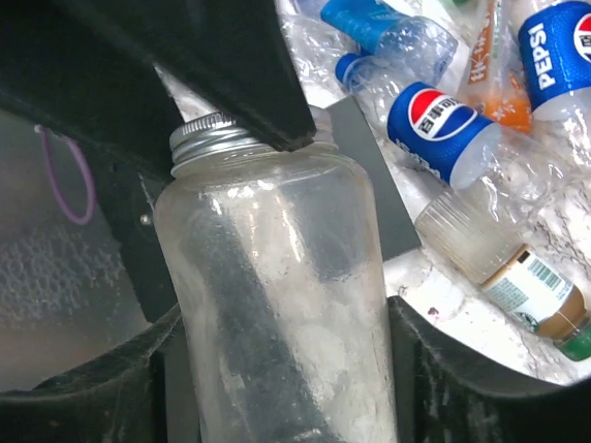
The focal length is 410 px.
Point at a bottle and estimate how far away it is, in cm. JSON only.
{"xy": [269, 231], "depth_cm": 10.7}
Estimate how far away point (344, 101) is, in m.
0.387
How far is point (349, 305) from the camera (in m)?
0.113
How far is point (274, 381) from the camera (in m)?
0.105
